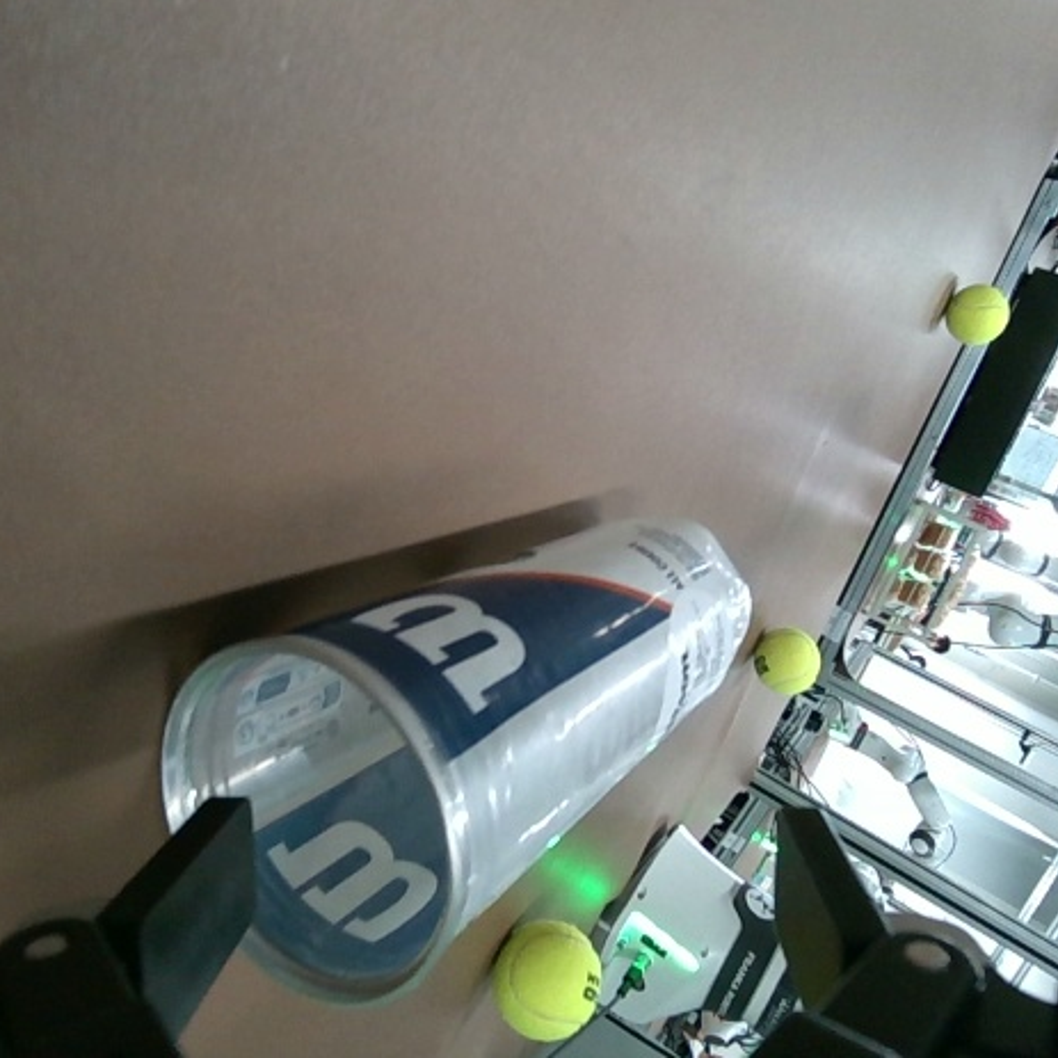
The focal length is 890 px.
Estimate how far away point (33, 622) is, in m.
0.15
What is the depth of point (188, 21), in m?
0.12
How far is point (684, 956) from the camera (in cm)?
86.6
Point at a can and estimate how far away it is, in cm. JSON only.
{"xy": [414, 739], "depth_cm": 16.4}
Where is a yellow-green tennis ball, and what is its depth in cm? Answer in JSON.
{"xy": [547, 972], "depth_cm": 51.7}
